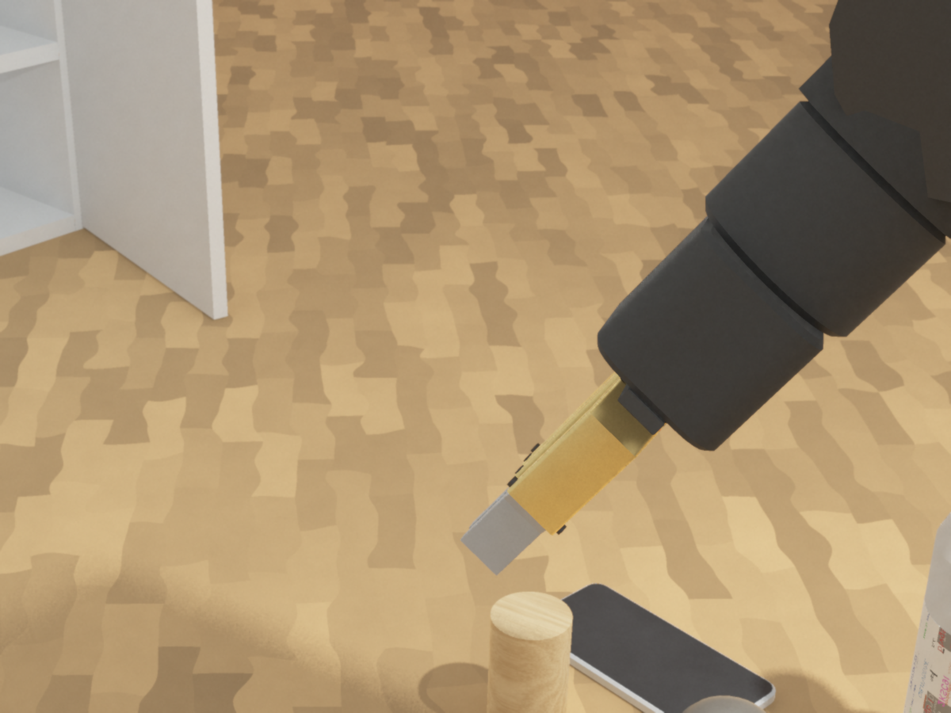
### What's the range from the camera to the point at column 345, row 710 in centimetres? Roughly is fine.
92 centimetres

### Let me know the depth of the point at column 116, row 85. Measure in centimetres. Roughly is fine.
144 centimetres

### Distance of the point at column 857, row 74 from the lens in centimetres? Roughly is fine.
51 centimetres

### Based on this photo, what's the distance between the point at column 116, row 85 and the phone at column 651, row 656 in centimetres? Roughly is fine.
79 centimetres

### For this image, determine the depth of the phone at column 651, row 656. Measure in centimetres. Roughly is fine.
96 centimetres

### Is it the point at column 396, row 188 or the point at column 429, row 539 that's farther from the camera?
the point at column 396, row 188

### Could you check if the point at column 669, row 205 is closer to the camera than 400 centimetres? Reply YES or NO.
YES

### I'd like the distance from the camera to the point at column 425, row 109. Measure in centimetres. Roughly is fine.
199 centimetres

